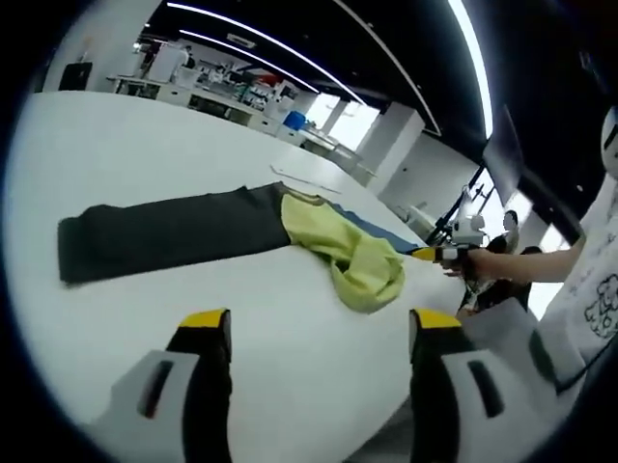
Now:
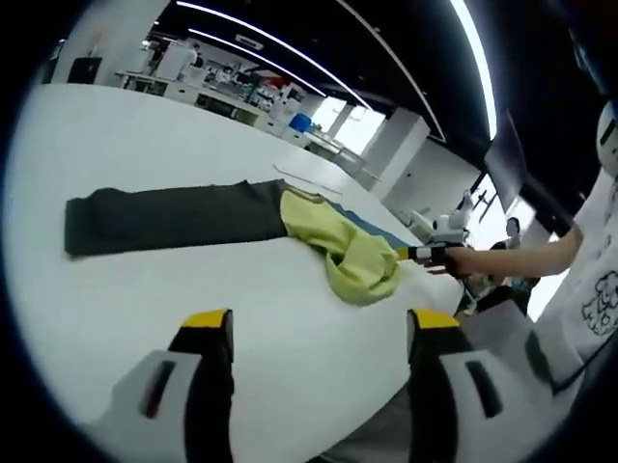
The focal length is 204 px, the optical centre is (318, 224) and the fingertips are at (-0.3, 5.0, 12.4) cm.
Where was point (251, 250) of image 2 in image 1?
[254, 262]
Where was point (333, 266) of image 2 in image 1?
[338, 272]
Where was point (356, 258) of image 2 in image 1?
[362, 264]
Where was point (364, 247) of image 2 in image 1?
[369, 252]
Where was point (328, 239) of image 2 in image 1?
[333, 245]
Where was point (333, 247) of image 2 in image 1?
[338, 254]
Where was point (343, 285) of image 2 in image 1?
[349, 293]
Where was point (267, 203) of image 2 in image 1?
[267, 208]
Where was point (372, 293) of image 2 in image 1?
[378, 299]
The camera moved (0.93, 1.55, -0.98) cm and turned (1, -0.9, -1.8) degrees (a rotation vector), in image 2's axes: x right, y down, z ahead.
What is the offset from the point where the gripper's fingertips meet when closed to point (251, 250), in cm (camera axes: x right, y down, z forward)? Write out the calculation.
In image 1: (254, 262)
Lens distortion: small
Without the rotation = (254, 262) rotated by (-1, 0.9, 1.8) degrees = (256, 264)
Disparity in y = 264 - 250 = 14 px
Pixels from centre = 264 - 224 = 40 px
Depth = (focal length * move down - pixels from centre * move ahead) / disparity = (204 * 1.55 - 40 * (-0.98)) / 14 = (316.2 - (-39.2)) / 14 = 355.4 / 14 = 25.4 cm
Right of the camera: about -8.7 cm
Down from the camera: about 3.3 cm
From the fingertips = (right, down, depth) - fingertips = (-8.7, 3.3, 25.4) - (-0.3, 5.0, 12.4) = (-8.4, -1.7, 13.0) cm
If I closed now, would that point be between the fingertips? no
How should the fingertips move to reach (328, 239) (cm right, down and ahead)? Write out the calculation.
In image 1: (333, 245)
Lens distortion: small
Without the rotation = (333, 245) rotated by (-1, 0.9, 1.8) degrees = (336, 249)
Disparity in y = 249 - 239 = 10 px
Pixels from centre = 249 - 224 = 25 px
Depth = (focal length * move down - pixels from centre * move ahead) / disparity = (204 * 1.55 - 25 * (-0.98)) / 10 = (316.2 - (-24.5)) / 10 = 340.7 / 10 = 34.1 cm
Right of the camera = (x - centre x) * depth / focal length = (328 - 318) * 34.1 / 204 = 1.7 cm
Down from the camera = (y - centre y) * depth / focal length = (239 - 224) * 34.1 / 204 = 2.5 cm
From the fingertips = (right, down, depth) - fingertips = (1.7, 2.5, 34.1) - (-0.3, 5.0, 12.4) = (2.0, -2.5, 21.7) cm
If I closed now, would that point be between the fingertips? no
